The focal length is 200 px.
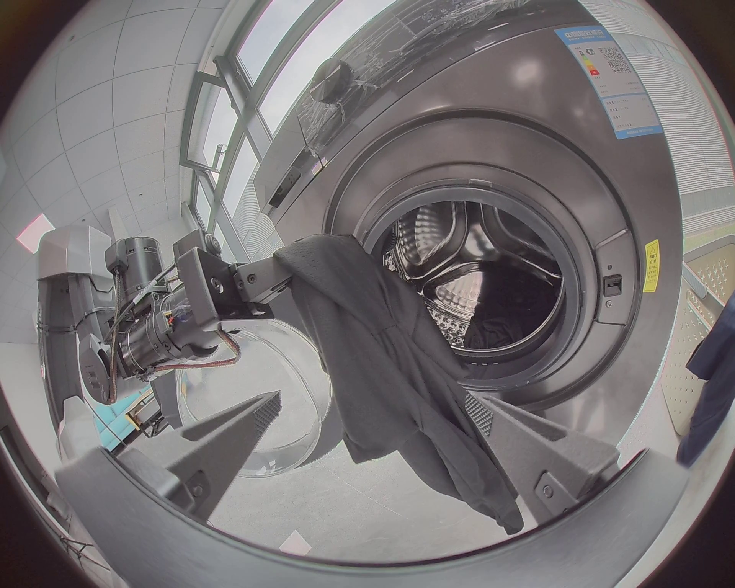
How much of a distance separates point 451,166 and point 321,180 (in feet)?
0.578

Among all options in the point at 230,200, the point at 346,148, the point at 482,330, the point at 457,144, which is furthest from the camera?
the point at 230,200

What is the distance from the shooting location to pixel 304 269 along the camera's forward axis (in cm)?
13.9

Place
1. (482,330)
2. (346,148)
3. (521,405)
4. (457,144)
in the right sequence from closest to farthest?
(457,144)
(346,148)
(521,405)
(482,330)

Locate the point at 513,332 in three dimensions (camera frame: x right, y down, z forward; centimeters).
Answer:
(30.7, 8.5, 36.1)

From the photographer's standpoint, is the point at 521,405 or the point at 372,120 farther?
the point at 521,405

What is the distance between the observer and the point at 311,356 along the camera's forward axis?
0.330 m

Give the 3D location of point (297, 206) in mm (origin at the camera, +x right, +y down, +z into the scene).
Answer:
(-123, -148, 312)

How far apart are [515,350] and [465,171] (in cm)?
29.2

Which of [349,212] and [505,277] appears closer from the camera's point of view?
[349,212]

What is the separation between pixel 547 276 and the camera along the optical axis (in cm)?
38.3

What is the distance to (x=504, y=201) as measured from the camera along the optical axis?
15.4 centimetres

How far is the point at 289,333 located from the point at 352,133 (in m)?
0.306

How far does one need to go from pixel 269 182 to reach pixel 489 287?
1.890 ft

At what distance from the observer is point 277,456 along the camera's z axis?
31.1 centimetres

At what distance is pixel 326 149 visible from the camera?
0.729 ft

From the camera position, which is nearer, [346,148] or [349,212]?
[346,148]

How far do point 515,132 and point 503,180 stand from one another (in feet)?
0.151

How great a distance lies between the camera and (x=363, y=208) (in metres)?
0.255

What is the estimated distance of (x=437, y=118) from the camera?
145 millimetres

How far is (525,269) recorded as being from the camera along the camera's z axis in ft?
1.343

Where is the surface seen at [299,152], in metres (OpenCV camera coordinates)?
(-0.099, -0.199, 0.238)

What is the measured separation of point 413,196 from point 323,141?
141 millimetres
